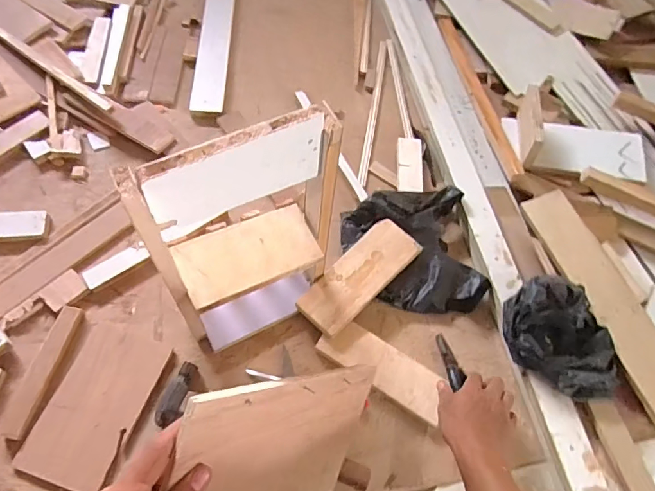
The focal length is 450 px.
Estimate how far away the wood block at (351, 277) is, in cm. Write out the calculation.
Edge pixels: (311, 322), (403, 231)
Real span ≈ 21.4 cm
Span in the image = √((403 − 311)² + (322 − 231)²) = 129 px
Depth = focal length × real span ÷ span in the image = 450 × 21.4 ÷ 129 = 74.7 cm
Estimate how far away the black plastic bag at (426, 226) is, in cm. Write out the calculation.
Edge pixels: (341, 215), (490, 287)
Real span ≈ 28.5 cm
Span in the image = √((490 − 341)² + (287 − 215)²) = 165 px
Depth = focal length × real span ÷ span in the image = 450 × 28.5 ÷ 165 = 77.7 cm
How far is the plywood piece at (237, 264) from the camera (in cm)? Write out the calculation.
Edge pixels: (182, 281), (309, 229)
Real span ≈ 17.9 cm
Span in the image = √((309 − 182)² + (281 − 229)²) = 137 px
Depth = focal length × real span ÷ span in the image = 450 × 17.9 ÷ 137 = 58.8 cm
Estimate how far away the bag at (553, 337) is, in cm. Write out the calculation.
Edge pixels: (561, 276), (561, 393)
Real span ≈ 17.8 cm
Span in the image = 393 − 276 = 117 px
Depth = focal length × real span ÷ span in the image = 450 × 17.8 ÷ 117 = 68.5 cm
